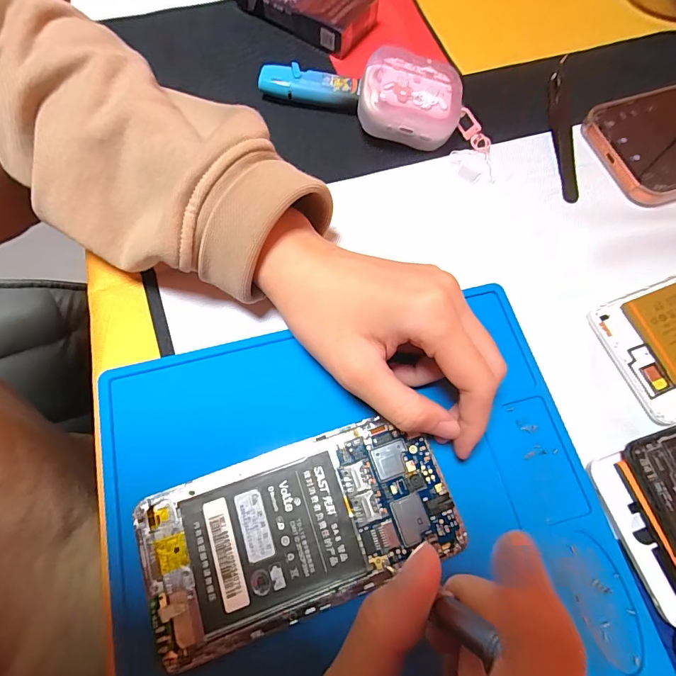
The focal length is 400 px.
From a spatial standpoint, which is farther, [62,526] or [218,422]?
[62,526]

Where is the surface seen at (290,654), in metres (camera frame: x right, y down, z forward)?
(-0.021, 0.138, 0.177)

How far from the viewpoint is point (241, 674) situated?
0.177 metres

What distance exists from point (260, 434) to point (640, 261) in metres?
0.246

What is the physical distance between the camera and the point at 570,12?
14.00 inches

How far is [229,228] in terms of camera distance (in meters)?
0.185

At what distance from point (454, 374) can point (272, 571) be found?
0.119m

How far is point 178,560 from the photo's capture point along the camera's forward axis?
7.06 inches

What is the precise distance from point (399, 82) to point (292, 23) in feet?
0.393

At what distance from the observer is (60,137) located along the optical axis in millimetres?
198

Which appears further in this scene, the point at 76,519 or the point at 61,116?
the point at 76,519

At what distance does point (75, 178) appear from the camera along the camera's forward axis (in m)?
0.203

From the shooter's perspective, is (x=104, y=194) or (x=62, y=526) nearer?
(x=104, y=194)

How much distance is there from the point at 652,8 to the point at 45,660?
67.6 cm

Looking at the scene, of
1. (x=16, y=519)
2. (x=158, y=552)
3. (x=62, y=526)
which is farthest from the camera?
(x=62, y=526)

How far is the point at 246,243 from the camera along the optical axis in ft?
0.607

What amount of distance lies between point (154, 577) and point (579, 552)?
0.637ft

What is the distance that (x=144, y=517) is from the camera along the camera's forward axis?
0.613ft

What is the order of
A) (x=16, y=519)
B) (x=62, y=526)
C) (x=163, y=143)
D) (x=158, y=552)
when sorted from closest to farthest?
(x=158, y=552) < (x=163, y=143) < (x=16, y=519) < (x=62, y=526)

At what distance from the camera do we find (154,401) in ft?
0.695

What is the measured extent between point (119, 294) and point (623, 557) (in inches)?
11.54

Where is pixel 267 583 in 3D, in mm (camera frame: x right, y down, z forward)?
(-31, 108, 178)

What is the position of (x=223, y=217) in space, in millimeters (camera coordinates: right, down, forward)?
(-53, -55, 186)
